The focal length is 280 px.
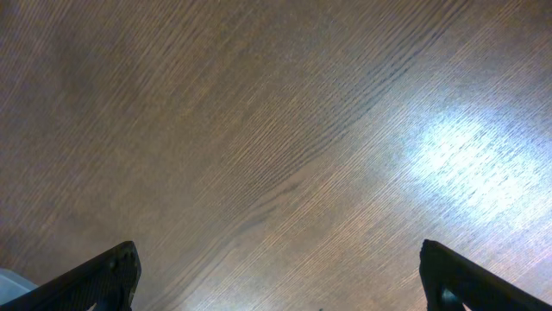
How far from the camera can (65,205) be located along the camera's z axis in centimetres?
30.3

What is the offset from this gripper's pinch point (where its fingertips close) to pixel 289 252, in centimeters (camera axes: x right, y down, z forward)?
(1.8, 7.7, 22.4)

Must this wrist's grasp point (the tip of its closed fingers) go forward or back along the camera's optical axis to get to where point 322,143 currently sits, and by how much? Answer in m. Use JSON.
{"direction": "forward", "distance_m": 0.189}

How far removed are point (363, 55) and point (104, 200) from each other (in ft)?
1.00

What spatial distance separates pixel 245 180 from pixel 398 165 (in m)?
0.16

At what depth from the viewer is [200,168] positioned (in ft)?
0.96

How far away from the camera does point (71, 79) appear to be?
267mm

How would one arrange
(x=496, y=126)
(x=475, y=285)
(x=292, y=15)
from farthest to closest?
(x=496, y=126)
(x=292, y=15)
(x=475, y=285)

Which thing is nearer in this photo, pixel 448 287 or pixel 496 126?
pixel 448 287

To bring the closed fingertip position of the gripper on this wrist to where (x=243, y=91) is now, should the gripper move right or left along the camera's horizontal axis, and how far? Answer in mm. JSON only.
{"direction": "left", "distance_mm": 29}

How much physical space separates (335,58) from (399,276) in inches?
10.18

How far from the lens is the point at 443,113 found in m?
0.28

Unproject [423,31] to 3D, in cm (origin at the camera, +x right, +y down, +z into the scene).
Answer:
(13.7, -11.3, 25.5)

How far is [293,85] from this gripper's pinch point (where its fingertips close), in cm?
20.1

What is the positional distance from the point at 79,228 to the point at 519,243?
49.6 cm

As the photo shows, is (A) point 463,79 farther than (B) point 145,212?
No

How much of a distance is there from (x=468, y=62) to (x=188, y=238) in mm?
337

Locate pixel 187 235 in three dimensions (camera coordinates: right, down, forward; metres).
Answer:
(-0.096, 0.091, 0.313)

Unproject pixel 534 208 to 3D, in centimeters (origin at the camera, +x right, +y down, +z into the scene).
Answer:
(28.4, 5.9, 30.3)

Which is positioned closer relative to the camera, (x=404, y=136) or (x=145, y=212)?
(x=404, y=136)

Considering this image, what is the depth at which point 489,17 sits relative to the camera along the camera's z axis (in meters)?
0.25

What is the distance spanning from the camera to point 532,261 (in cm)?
32.1

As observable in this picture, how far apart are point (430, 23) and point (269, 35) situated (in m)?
0.15

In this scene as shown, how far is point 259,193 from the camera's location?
11.77 inches

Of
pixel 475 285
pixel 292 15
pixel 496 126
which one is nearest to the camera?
pixel 475 285

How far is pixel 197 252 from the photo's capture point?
0.32 metres

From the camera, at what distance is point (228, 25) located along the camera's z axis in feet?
0.83
